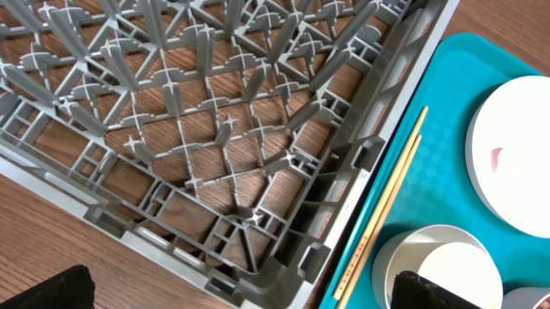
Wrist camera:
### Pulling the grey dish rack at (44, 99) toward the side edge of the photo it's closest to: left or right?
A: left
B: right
A

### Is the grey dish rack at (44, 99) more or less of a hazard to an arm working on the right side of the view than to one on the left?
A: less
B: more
A

